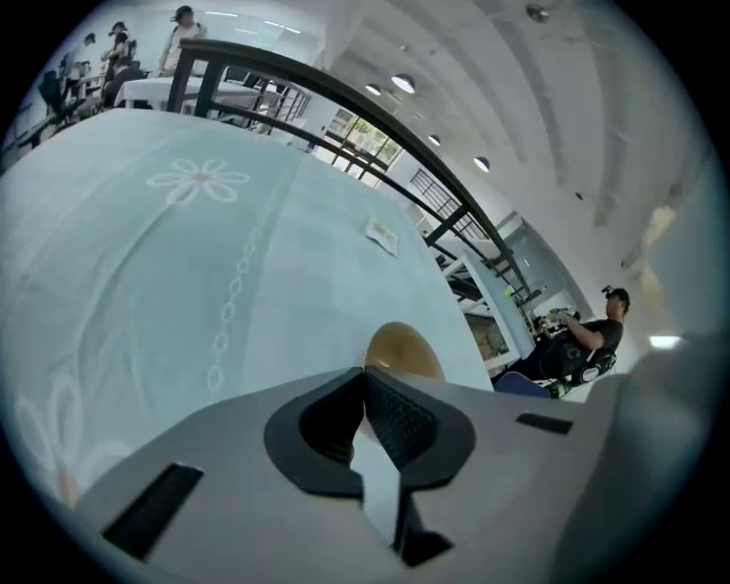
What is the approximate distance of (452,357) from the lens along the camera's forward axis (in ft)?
0.90

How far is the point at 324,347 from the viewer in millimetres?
165

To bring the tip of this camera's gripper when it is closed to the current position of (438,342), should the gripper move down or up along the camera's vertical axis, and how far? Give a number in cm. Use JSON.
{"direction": "down", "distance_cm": 4.4}

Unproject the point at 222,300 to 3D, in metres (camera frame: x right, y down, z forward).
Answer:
(-0.127, 0.013, 0.131)

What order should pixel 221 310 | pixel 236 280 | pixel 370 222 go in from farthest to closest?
pixel 370 222, pixel 236 280, pixel 221 310

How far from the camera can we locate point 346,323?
195 millimetres

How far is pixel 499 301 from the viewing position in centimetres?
95.5

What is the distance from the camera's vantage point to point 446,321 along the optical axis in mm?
331

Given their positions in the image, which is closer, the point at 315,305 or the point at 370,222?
the point at 315,305

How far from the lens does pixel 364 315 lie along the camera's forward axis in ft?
0.71

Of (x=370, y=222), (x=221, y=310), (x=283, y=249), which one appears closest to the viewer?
(x=221, y=310)

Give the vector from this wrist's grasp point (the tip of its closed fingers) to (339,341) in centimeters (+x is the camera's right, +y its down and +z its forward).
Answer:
(-3.3, 0.5, 6.7)

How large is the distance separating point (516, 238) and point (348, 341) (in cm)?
616.9

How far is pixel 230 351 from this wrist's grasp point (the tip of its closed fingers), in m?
0.12

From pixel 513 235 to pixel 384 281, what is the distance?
6068 millimetres

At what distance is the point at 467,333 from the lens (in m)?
0.36

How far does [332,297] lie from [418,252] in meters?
0.32

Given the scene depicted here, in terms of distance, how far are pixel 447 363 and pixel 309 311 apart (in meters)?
0.24

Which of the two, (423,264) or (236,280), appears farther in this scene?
(423,264)

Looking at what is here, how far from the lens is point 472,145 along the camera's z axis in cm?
430.1

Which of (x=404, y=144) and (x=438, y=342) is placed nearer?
(x=438, y=342)

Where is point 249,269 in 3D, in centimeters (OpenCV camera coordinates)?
(-12.0, -1.8, 16.3)

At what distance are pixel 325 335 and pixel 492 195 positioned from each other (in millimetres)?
6339

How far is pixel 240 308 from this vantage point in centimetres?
13.8

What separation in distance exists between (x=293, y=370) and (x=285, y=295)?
0.247 feet

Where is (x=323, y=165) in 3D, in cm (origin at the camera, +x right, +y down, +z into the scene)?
(-12.0, -36.9, 45.7)

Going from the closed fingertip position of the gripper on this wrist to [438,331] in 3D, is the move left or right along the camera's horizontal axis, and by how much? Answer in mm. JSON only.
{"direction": "right", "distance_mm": 130}
